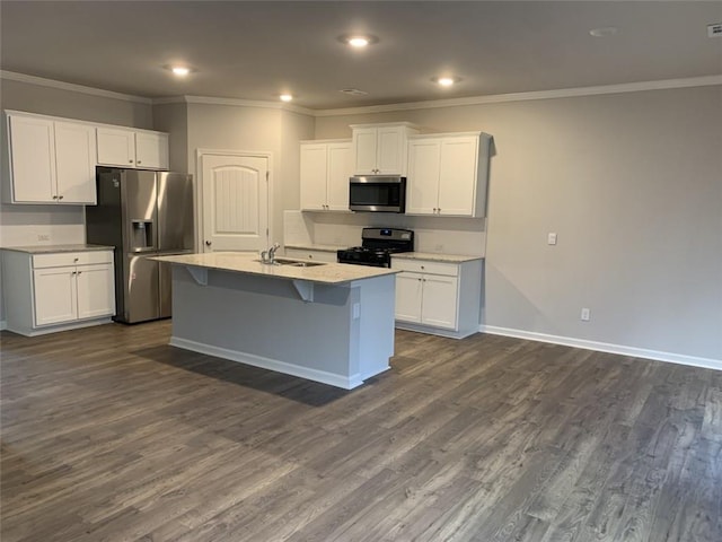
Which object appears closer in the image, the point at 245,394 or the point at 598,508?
the point at 598,508

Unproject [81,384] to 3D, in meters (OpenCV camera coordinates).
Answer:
(-2.14, 0.87, 4.05)

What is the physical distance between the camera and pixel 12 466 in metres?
2.80

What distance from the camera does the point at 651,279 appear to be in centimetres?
507

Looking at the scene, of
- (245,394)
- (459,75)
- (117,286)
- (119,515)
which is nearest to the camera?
(119,515)

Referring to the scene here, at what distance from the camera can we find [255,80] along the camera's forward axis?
532 centimetres

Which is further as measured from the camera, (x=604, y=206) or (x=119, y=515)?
(x=604, y=206)

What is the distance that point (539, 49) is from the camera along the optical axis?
3.94 meters

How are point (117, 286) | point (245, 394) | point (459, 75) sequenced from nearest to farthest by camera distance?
point (245, 394)
point (459, 75)
point (117, 286)

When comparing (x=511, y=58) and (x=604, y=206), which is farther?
(x=604, y=206)

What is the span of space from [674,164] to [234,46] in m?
4.03

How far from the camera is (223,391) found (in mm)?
3998

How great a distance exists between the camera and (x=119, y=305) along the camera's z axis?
6023 mm

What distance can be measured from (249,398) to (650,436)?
2.71m

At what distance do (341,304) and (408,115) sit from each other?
10.8 ft

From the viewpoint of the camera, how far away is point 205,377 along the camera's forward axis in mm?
4285

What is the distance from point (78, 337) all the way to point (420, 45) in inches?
172

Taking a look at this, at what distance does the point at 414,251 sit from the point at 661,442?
364 centimetres

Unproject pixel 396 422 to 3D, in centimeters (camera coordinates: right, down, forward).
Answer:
(24, 101, 351)

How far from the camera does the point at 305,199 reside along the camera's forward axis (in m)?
7.05

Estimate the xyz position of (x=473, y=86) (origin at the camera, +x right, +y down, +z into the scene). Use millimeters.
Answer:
(1133, -1861, 5336)

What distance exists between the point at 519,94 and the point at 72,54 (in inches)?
168

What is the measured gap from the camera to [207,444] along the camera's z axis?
123 inches
